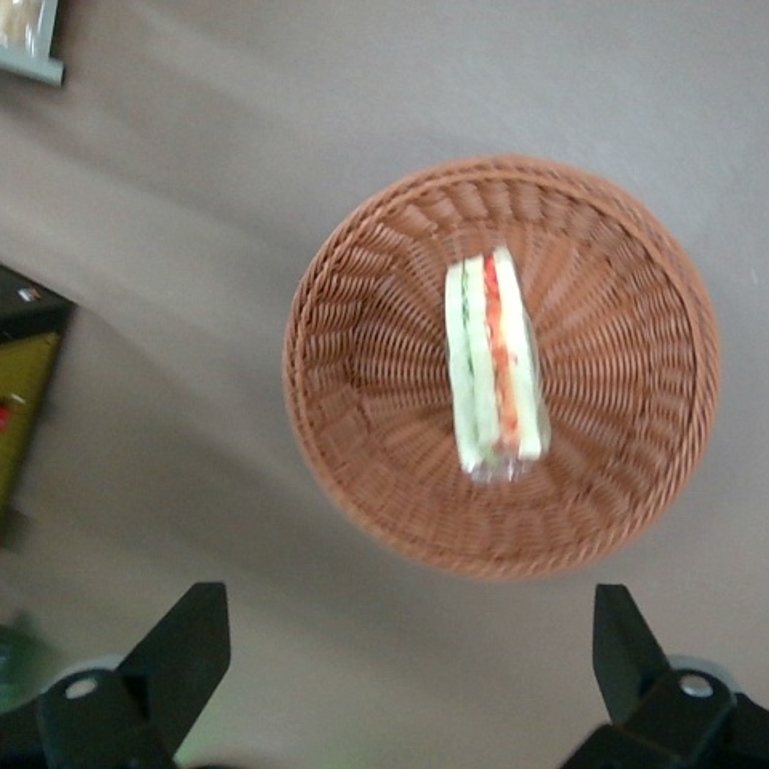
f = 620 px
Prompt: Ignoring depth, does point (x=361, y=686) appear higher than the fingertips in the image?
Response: no

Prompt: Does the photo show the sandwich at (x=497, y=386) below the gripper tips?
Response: no

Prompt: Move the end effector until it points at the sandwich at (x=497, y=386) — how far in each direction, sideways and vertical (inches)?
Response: 1.3 in to the right, then 0.9 in up

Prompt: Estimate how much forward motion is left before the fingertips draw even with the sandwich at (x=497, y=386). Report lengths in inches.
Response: 8.2 in

